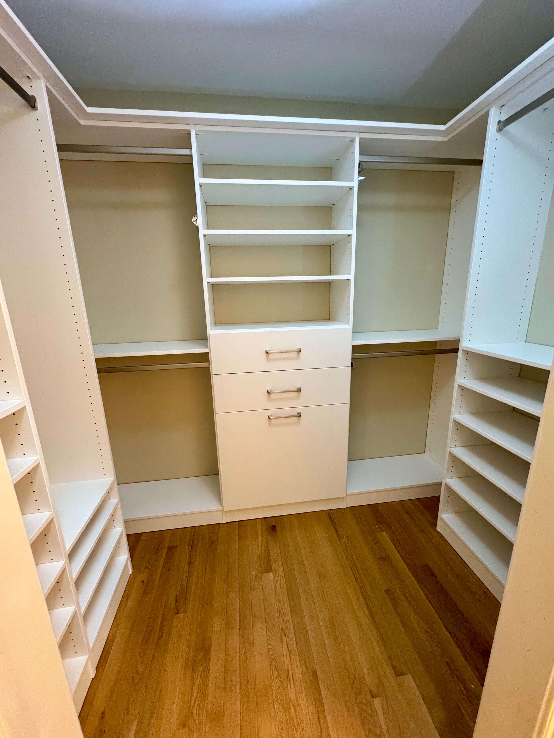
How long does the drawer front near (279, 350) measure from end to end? 70 centimeters.
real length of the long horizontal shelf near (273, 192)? I'd guess 73 centimeters.
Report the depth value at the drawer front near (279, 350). It's roughly 174 centimeters from the lens.
